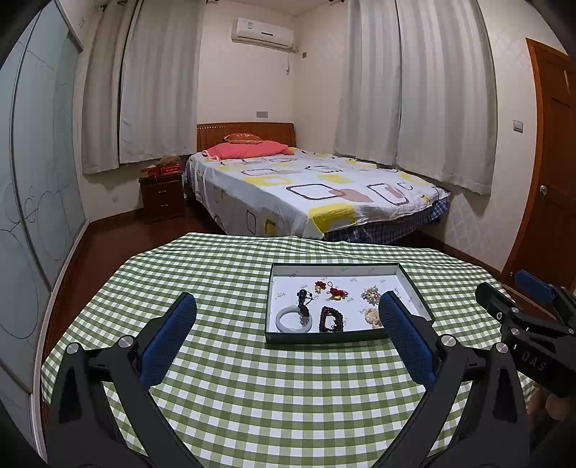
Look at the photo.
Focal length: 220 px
**What distance separates the point at <207, 323> from the camera?
[A] 0.2 m [B] 0.4 m**
[B] 0.4 m

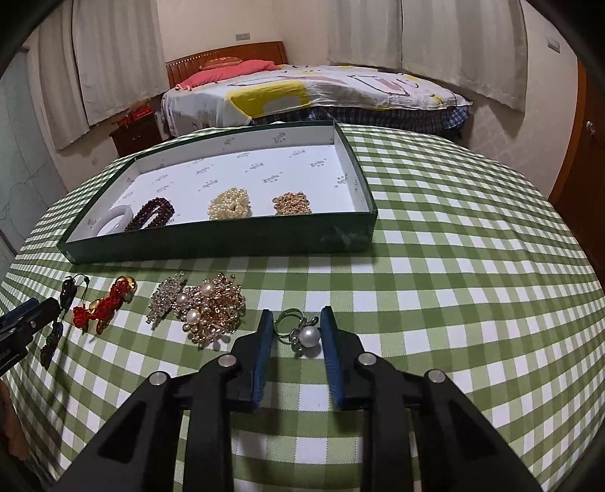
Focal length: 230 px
**What distance separates the point at <436, 219> from the camera?
[A] 0.1 m [B] 0.2 m [C] 0.3 m**
[B] 0.2 m

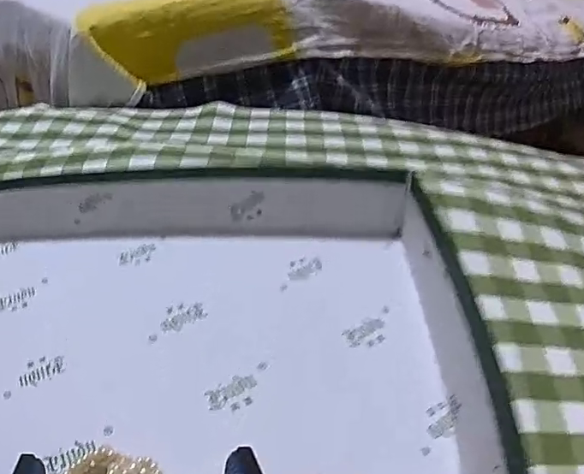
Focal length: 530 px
**What distance separates the point at <490, 203> from the camera?
[A] 0.3 m [B] 0.2 m**
[A] 0.3 m

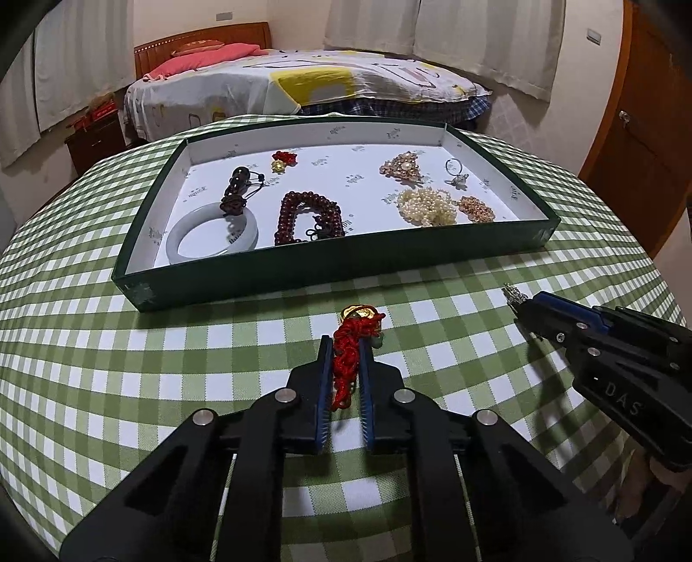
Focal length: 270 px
**What distance separates the point at <238, 169> from the camera?
[A] 0.2 m [B] 0.3 m**
[A] 0.2 m

